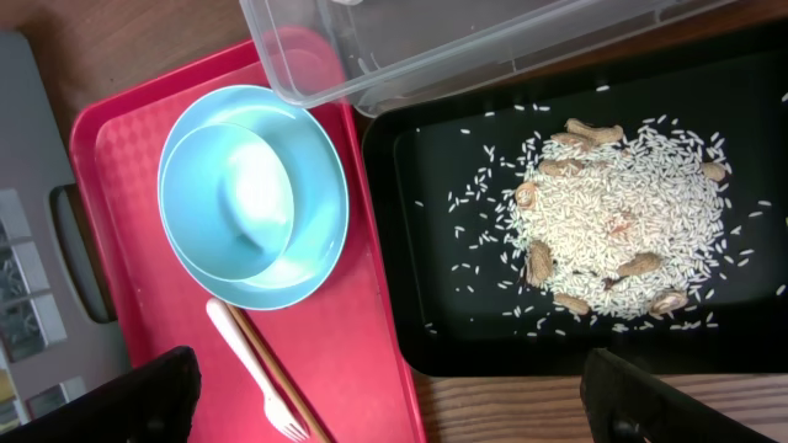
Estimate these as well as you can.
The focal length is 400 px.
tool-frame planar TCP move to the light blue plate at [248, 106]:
left 117 millimeters, then up 22 millimeters
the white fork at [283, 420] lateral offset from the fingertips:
left 99 millimeters
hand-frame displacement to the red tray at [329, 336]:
left 54 millimeters, then down 164 millimeters, then forward 201 millimeters
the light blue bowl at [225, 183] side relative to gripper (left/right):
left
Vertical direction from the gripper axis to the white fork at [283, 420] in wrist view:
down
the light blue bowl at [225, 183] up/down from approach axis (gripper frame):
down 44 millimeters
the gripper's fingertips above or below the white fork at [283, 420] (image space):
above
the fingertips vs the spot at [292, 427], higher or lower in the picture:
higher
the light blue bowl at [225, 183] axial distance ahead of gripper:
257 millimeters
